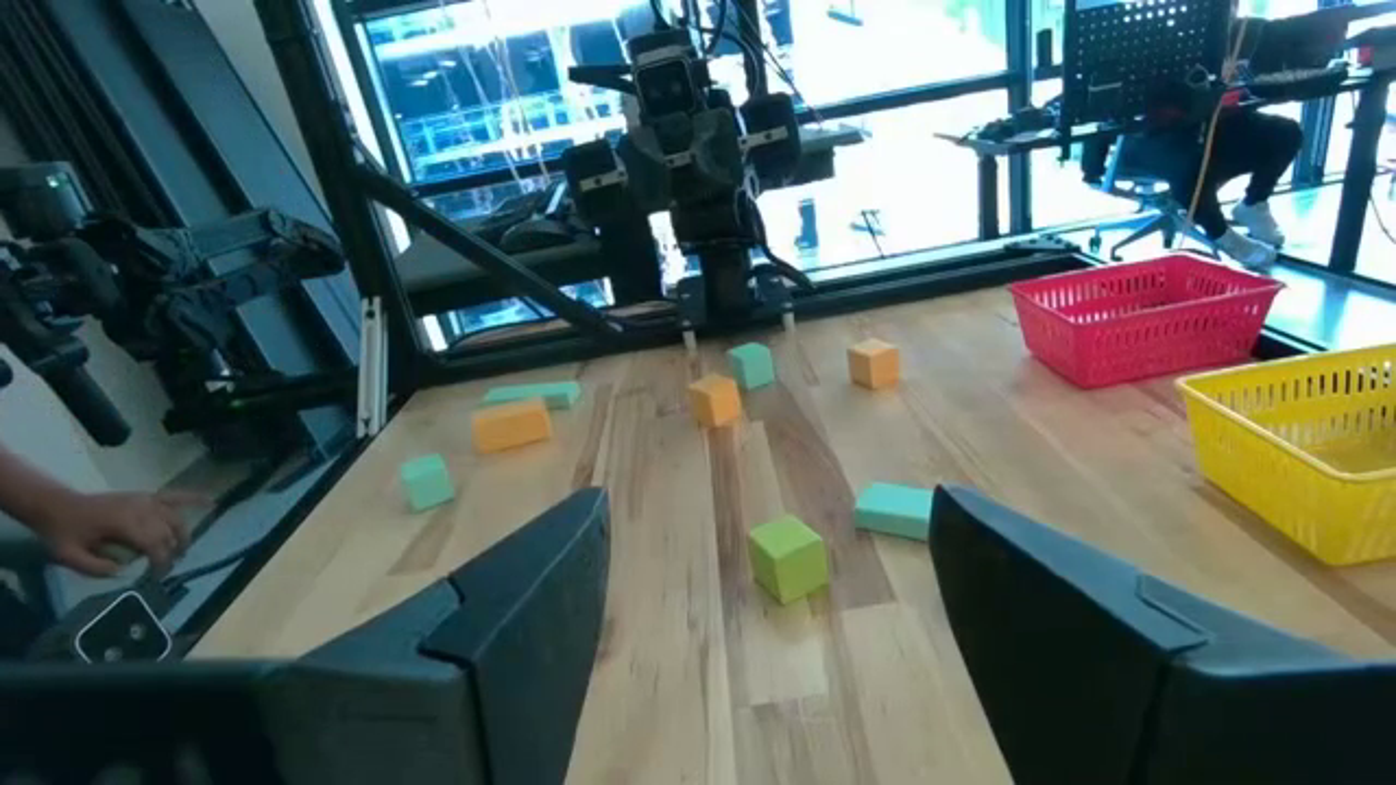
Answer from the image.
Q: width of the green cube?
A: I'd say 39mm.
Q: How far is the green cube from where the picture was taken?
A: Approximately 355mm.
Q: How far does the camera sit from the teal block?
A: I'd say 399mm.
